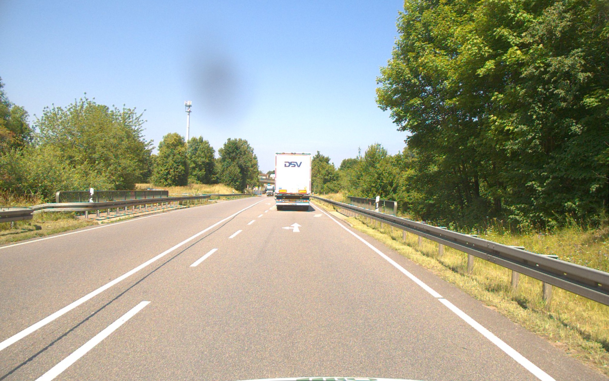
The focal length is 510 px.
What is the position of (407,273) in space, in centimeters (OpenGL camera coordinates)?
(179, -151, -942)

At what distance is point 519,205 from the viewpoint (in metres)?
16.2

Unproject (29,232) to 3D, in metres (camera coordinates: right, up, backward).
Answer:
(-8.38, -1.28, -15.36)

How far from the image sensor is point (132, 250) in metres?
12.3

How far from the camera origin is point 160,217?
2578 centimetres

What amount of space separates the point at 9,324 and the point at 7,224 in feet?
36.3

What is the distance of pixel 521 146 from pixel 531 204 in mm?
1927

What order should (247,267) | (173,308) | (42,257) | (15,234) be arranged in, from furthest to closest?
(15,234)
(42,257)
(247,267)
(173,308)

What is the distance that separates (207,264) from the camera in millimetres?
10238

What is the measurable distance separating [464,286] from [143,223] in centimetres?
1609

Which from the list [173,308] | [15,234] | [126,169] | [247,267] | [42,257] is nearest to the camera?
[173,308]

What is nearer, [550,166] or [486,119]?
[550,166]

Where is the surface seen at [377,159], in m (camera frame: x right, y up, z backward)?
(6.21, 2.39, -46.91)

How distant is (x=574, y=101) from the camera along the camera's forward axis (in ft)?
49.4

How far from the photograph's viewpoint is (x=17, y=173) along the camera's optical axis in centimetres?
2246

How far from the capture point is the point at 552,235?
14359 millimetres

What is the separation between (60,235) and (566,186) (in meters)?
15.1

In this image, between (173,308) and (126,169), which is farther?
(126,169)

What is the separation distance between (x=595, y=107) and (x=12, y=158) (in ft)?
73.2

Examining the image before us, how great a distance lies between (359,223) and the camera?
889 inches

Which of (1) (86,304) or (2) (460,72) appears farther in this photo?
(2) (460,72)

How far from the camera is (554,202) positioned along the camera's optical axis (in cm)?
1481

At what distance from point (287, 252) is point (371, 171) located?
33585mm
